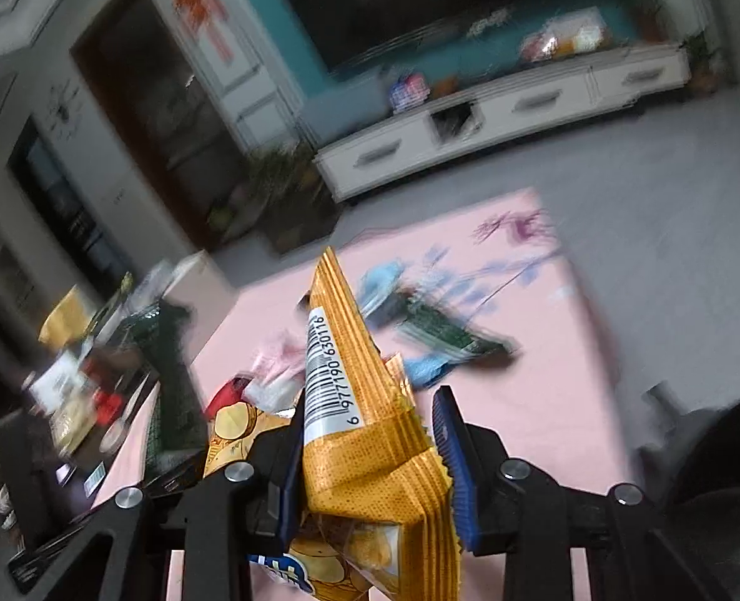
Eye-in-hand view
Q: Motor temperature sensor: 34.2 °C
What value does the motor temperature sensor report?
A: 34.2 °C
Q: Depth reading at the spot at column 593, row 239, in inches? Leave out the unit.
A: 38.6
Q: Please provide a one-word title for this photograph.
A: Grasping
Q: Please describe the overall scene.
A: A black gripper with blue inner pads holds a yellow-orange snack packet above a pink surface scattered with various small items. Behind it is a room with a grey floor, a long white cabinet with drawers and a teal wall. Much of the background is tilted and blurred, as though the camera were in motion.
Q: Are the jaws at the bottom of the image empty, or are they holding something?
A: The jaws are holding an item between them.
